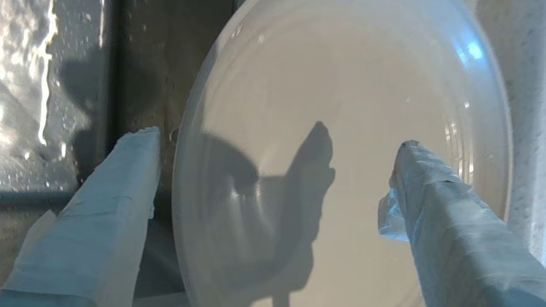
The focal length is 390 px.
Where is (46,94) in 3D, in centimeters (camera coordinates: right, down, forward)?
(-18.6, -4.9, 31.0)

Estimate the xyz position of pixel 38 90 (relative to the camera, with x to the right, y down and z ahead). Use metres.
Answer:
(-0.191, -0.051, 0.306)

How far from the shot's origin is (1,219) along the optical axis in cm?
28.3

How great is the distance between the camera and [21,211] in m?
0.290

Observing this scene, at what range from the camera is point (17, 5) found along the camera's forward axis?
29.5 cm

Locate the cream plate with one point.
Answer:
[367, 70]

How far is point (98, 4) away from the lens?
1.073 ft

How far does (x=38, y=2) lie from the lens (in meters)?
0.304

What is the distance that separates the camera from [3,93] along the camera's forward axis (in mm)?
293

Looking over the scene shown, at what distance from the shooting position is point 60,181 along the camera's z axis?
0.310 m

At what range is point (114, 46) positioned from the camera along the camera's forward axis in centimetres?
33.0
